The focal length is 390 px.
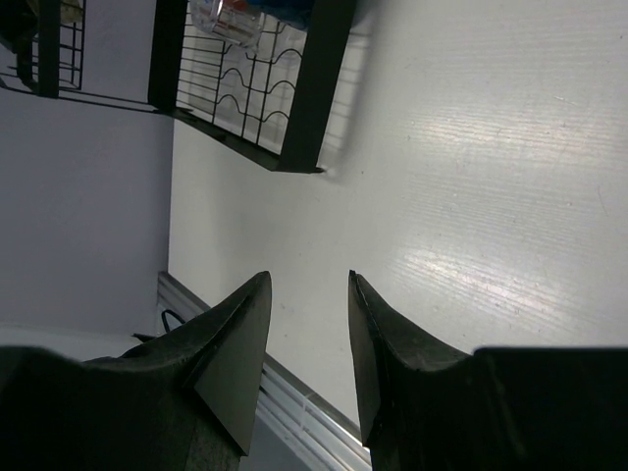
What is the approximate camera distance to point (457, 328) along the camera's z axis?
33.8cm

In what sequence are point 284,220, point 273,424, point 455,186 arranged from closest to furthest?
point 455,186, point 284,220, point 273,424

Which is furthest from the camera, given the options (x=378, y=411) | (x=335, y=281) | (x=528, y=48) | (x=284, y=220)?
(x=284, y=220)

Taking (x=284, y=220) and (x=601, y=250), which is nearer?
(x=601, y=250)

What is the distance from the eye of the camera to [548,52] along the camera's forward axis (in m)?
0.274

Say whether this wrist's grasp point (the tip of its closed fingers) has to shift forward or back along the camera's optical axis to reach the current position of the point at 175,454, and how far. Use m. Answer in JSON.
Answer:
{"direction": "back", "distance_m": 0.085}

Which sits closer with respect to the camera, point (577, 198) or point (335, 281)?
point (577, 198)

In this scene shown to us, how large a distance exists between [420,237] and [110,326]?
2.369 ft

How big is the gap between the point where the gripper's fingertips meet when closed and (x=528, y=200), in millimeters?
218

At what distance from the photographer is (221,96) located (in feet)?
1.864

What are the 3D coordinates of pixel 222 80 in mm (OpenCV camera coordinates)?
(-146, -223, 563)

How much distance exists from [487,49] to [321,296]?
306mm

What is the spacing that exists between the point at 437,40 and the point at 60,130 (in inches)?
25.34

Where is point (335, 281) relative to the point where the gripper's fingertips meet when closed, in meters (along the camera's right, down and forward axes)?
(0.021, 0.037, 0.298)

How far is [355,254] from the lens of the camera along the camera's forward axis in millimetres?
422

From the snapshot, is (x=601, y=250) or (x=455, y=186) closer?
(x=601, y=250)

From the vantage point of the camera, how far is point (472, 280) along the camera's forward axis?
1.069 feet

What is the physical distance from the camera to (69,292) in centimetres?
73.4

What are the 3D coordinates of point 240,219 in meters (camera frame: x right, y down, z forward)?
(-0.123, -0.021, 0.587)

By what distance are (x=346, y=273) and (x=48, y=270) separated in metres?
0.594

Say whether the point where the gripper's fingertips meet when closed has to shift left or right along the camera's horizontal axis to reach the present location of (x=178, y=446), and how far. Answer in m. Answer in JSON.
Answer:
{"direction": "left", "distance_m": 0.019}

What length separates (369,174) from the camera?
1.316 feet

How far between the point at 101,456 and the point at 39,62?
0.462m

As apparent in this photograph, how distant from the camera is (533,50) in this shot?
0.280 m

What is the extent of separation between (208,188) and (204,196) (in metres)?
0.022

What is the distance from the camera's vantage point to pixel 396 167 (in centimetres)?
37.5

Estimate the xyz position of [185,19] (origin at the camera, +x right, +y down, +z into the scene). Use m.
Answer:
(-0.227, -0.358, 0.638)
